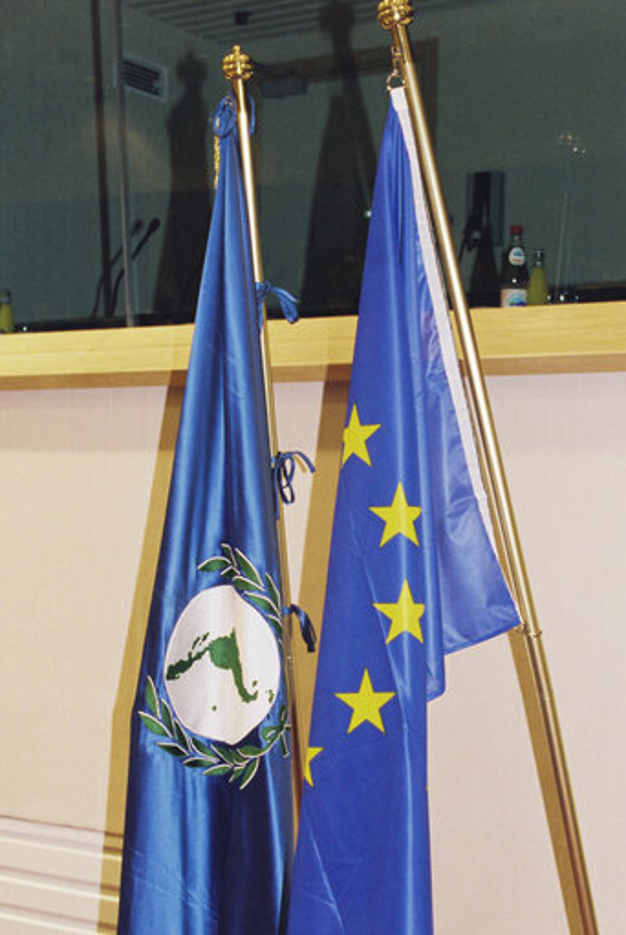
> Edge to edge, how wide is the blue cord on flag @ [286, 474], in centimeters? Roughly is fine. Spell it out.
Eight centimetres
> For my lab report, what is the width of the dark bottle @ [515, 271], in centimeters? Roughly is fine. Spell it out.
Six centimetres
> Measure longest side of the dark bottle @ [515, 271]. Report lengths in centimeters. Roughly is fine. Spell it out.
Eighteen centimetres
> In terms of distance to the camera, which is greater: the flagpole @ [238, 79] or the dark bottle @ [515, 271]?
The dark bottle
> Estimate the distance between the camera and the blue cord on flag @ [286, 474]. Report lengths in centimeters. Roughly is fine. Spell it out.
Three hundred twenty-four centimetres
